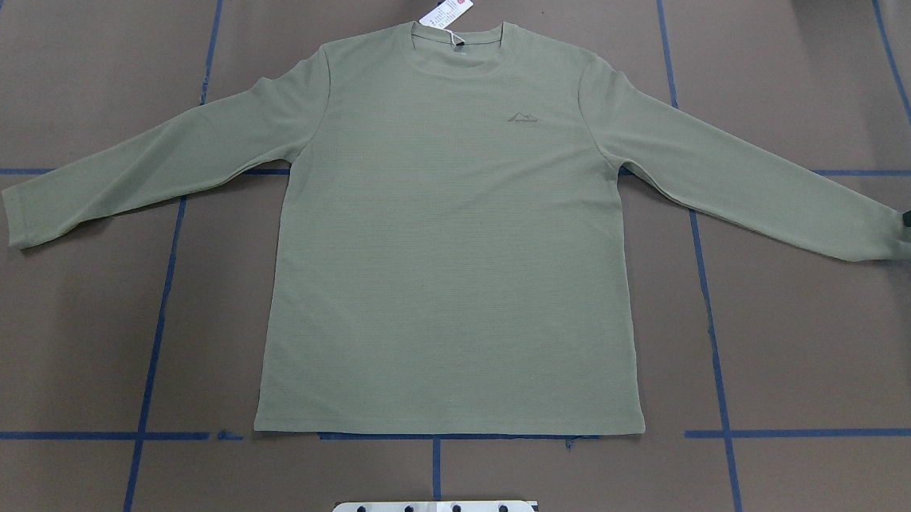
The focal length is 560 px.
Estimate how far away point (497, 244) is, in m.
0.854
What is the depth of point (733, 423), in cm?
76.6
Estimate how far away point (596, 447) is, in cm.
75.8
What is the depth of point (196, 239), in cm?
85.6
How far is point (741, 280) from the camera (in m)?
0.838
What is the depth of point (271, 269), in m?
0.832
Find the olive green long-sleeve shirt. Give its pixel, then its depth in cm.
(449, 256), 85.0 cm
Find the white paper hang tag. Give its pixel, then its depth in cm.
(453, 6), 101.9 cm
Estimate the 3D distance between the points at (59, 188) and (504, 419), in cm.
77.2
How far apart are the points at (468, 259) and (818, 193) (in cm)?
57.3
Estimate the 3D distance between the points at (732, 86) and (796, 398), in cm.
52.4
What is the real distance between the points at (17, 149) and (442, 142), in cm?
68.7
